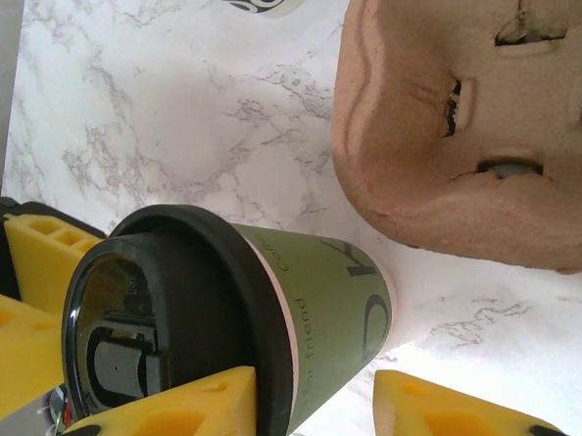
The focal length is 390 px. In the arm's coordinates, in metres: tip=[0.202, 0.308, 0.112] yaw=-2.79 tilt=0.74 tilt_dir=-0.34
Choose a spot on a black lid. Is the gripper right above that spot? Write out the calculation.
Black lid: pixel (172, 306)
Where the gripper would land: (315, 387)
Gap right in the picture: about -0.022 m
Gap up in the picture: about 0.020 m
Picture right, in the arm's axes = (cos(yaw), sin(yaw)) = (cos(-2.79), sin(-2.79)) = (-0.939, -0.344)
Picture up, in the arm's axes = (-sin(yaw), cos(yaw)) = (0.344, -0.939)
Move = gap right * picture right + gap up * picture up = -0.022 * (-0.939, -0.344) + 0.020 * (0.344, -0.939) = (0.028, -0.011) m
New position = tip + move = (0.202, 0.308) + (0.028, -0.011) = (0.230, 0.297) m
Length of the move = sqrt(0.028^2 + (-0.011)^2) = 0.030 m
Lined up (within 0.02 m)? 0.030 >= 0.02, so no
